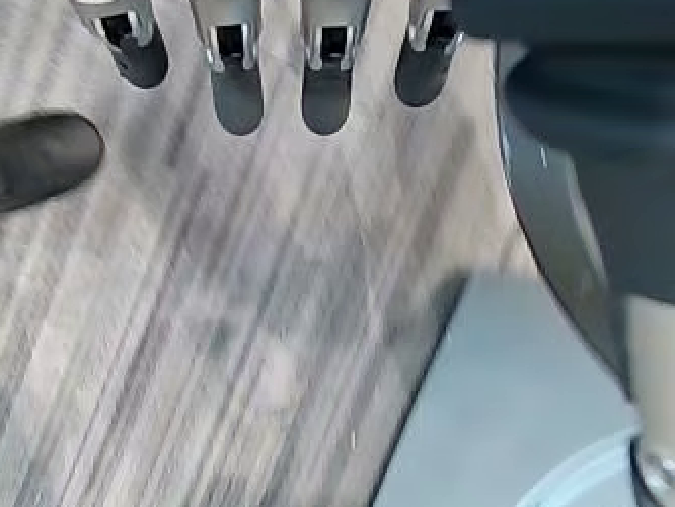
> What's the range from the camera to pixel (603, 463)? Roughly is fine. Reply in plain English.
Close to 46 cm.
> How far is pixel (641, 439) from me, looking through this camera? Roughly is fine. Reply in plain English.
The depth is 10 cm.
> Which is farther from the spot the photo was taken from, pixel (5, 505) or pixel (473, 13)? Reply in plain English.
Pixel (5, 505) is the more distant one.
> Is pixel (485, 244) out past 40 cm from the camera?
yes
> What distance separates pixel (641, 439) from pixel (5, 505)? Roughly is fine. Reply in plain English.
The distance is about 60 cm.
